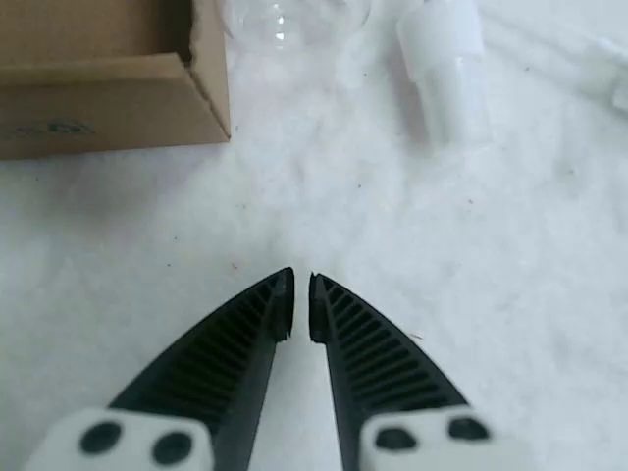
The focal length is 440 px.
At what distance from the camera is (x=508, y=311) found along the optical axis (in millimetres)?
146

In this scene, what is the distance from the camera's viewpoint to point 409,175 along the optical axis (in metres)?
0.148

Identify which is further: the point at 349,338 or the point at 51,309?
the point at 51,309

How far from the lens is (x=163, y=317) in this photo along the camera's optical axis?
142 mm

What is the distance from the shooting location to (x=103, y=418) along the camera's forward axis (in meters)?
0.075

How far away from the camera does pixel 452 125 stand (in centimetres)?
13.1

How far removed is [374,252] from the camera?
146 millimetres

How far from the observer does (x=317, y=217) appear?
14.6 centimetres

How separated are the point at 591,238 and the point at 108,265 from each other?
6.25 inches

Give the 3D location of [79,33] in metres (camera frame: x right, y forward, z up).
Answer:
(-0.080, 0.145, 0.066)

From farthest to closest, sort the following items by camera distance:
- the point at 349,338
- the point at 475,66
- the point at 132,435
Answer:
the point at 475,66
the point at 349,338
the point at 132,435

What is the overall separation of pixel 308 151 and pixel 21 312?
106mm

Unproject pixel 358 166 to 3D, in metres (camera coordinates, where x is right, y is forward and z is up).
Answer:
(0.011, 0.147, 0.023)

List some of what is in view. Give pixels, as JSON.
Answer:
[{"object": "clear bottle", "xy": [294, 20]}]

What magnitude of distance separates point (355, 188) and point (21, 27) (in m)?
0.122

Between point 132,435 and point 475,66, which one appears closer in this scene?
point 132,435

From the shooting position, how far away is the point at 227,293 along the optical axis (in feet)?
0.471

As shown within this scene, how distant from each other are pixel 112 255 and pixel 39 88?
0.207ft
